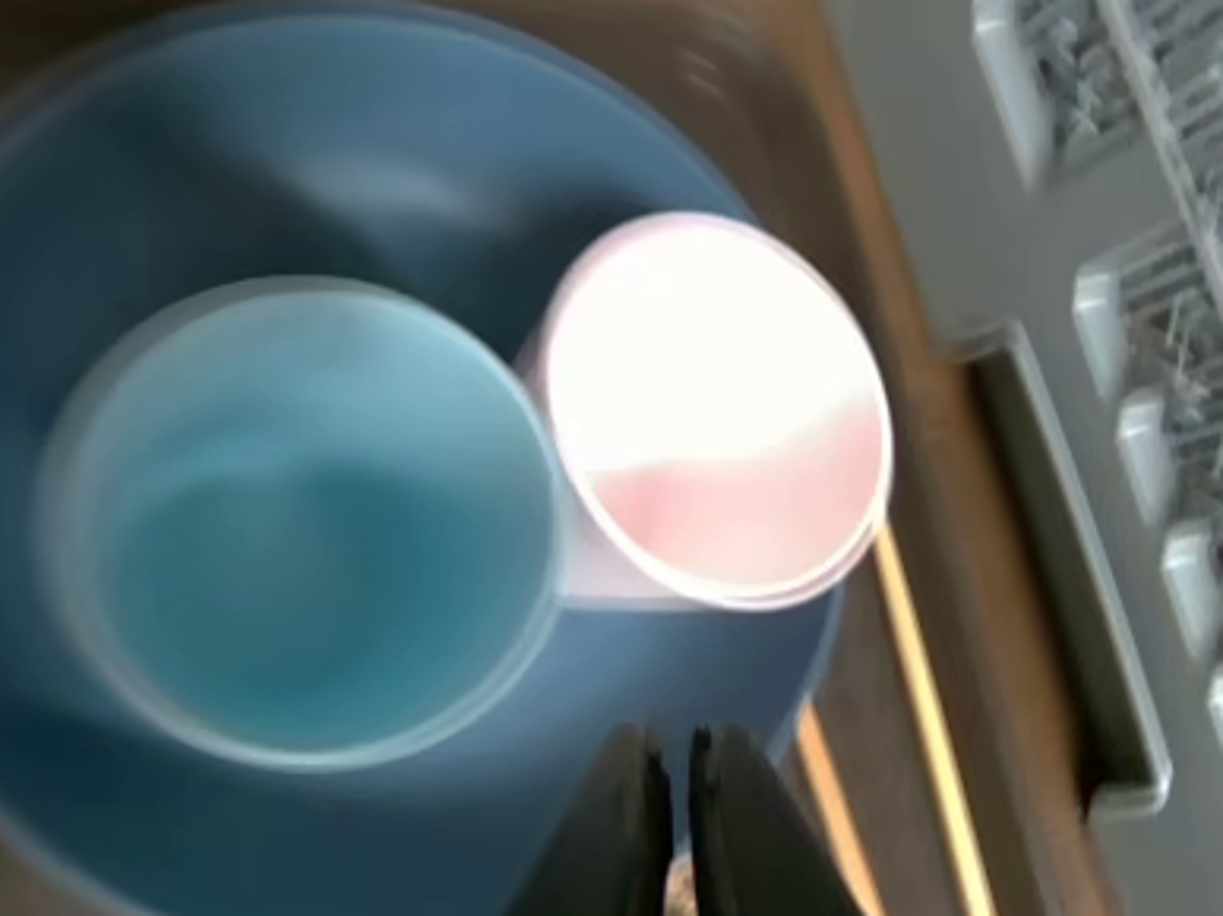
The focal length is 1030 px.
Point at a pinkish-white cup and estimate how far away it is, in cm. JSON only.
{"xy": [696, 364], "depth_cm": 22.0}
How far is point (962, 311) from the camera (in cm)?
33.9
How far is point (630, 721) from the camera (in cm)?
24.2
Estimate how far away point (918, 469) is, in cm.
32.2
